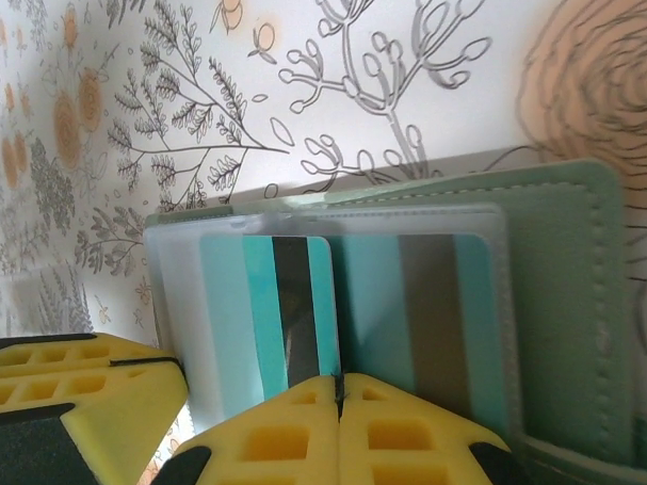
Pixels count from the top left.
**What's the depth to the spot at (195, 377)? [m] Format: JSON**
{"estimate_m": 0.149}

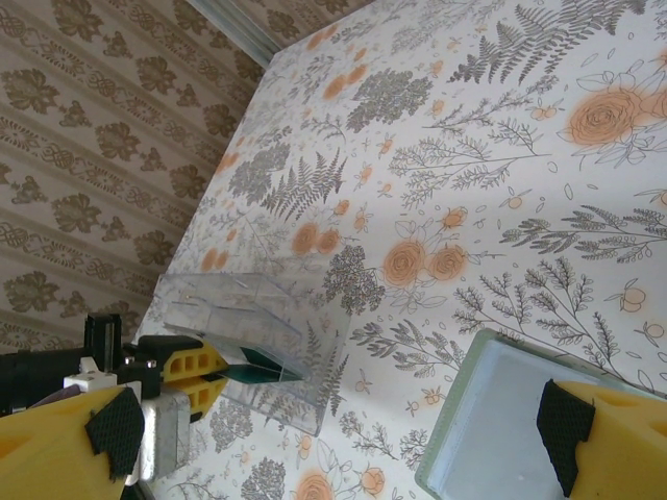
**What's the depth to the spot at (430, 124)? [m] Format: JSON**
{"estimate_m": 0.388}

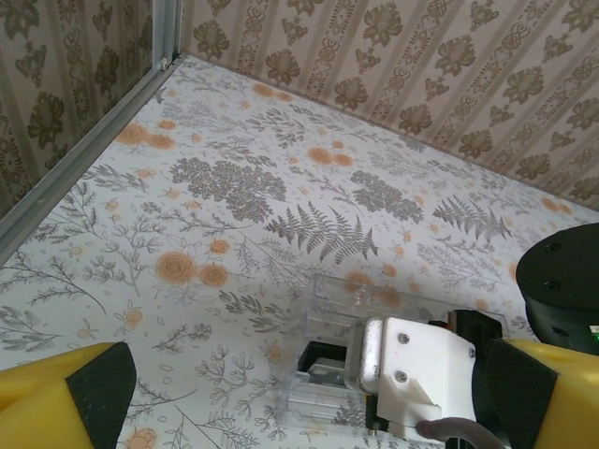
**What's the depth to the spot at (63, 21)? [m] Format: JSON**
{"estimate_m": 0.408}

